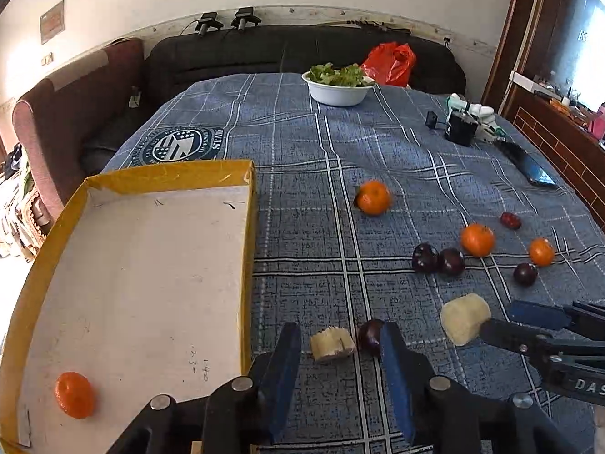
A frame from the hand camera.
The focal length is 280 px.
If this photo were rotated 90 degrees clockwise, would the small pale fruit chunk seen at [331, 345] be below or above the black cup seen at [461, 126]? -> above
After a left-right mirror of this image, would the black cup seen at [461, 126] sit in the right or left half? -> left
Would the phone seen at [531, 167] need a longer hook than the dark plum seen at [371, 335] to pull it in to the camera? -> yes
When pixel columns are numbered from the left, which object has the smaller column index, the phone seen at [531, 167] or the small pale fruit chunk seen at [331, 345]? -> the small pale fruit chunk
